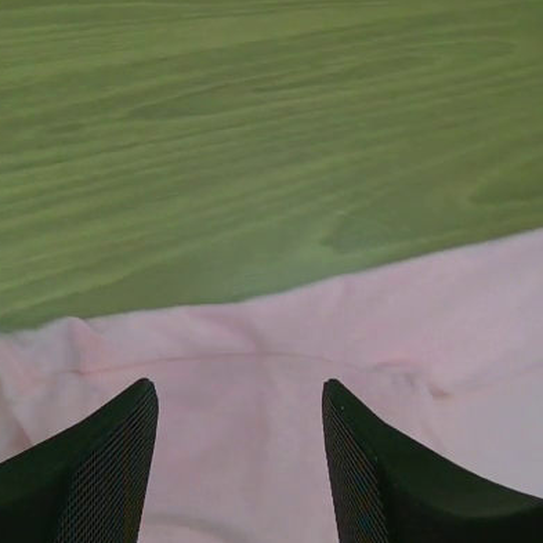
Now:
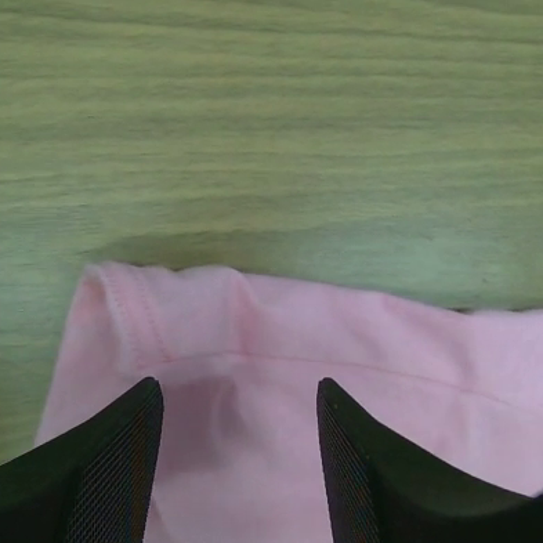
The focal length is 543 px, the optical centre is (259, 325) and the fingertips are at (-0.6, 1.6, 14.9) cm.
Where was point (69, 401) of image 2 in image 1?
out of view
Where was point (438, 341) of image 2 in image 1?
[231, 326]
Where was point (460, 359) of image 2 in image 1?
[251, 334]
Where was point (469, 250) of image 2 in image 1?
[239, 262]
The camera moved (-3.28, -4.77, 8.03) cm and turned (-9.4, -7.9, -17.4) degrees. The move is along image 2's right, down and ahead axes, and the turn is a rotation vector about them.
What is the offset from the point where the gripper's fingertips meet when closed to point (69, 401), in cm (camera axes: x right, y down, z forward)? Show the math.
In image 1: out of view, so can't triangulate
Depth ≈ 17.7 cm
Right of the camera = (x - centre x) · depth / focal length = (69 - 259) · 17.7 / 543 = -6.2 cm
Down from the camera = (y - centre y) · depth / focal length = (401 - 325) · 17.7 / 543 = 2.5 cm
Offset = (right, down, depth) - fingertips = (-6.2, 2.5, 17.7) - (-0.6, 1.6, 14.9) = (-5.6, 0.9, 2.8) cm
Between the fingers? no
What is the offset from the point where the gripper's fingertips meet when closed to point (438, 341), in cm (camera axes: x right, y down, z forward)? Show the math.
In image 1: (231, 326)
Lens distortion: small
Without the rotation = (231, 326) rotated by (9.4, 7.9, 17.4) degrees = (320, 240)
Disparity in x = 320 - 438 = -118 px
Pixels from centre = 320 - 259 = 61 px
Depth = (focal length · move right - pixels from centre · move ahead) / disparity = (543 · (-3.28) - 61 · 8.03) / (-118) = (-1781.04 - 489.83) / (-118) = -2270.87 / (-118) = 19.2 cm
Right of the camera = (x - centre x) · depth / focal length = (438 - 259) · 19.2 / 543 = 6.3 cm
Down from the camera = (y - centre y) · depth / focal length = (341 - 325) · 19.2 / 543 = 0.6 cm
Offset = (right, down, depth) - fingertips = (6.3, 0.6, 19.2) - (-0.6, 1.6, 14.9) = (6.9, -1.0, 4.3) cm
Between the fingers? no
